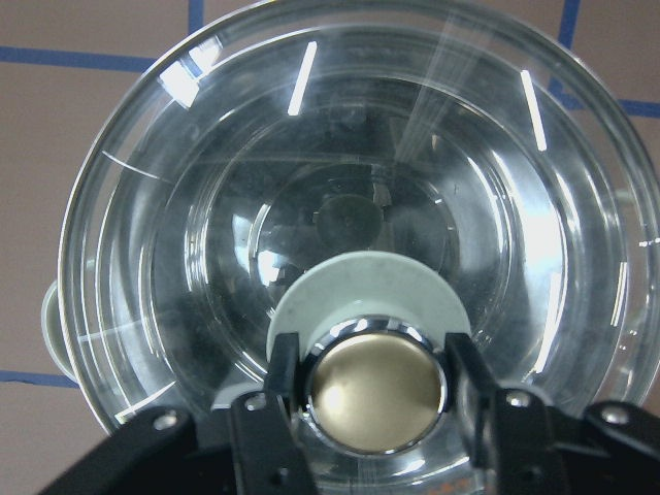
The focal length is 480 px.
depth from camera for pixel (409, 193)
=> Somewhere near 24.3 cm.
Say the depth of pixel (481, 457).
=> It's about 11.8 cm away.
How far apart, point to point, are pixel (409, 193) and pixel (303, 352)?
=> My estimate is 10.8 cm.
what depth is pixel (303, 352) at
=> Somewhere near 17.0 cm.
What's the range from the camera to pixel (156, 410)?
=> About 10.6 cm.
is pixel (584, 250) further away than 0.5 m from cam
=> No
